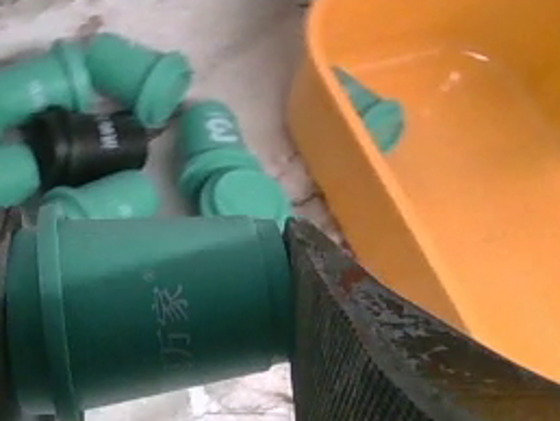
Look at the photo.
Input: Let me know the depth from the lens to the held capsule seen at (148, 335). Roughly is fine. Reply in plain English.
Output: Around 13 centimetres.
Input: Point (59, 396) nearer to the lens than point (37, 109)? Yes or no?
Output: Yes
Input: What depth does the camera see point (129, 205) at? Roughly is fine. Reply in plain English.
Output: It's roughly 33 centimetres from the lens.
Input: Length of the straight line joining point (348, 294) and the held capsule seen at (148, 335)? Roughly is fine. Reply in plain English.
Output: About 3 centimetres.
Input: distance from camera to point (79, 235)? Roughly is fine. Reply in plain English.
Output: Depth: 13 centimetres.
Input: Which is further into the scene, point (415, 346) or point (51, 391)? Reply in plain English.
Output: Point (51, 391), it's more distant.
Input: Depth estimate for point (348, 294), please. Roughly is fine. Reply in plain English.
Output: About 11 centimetres from the camera.
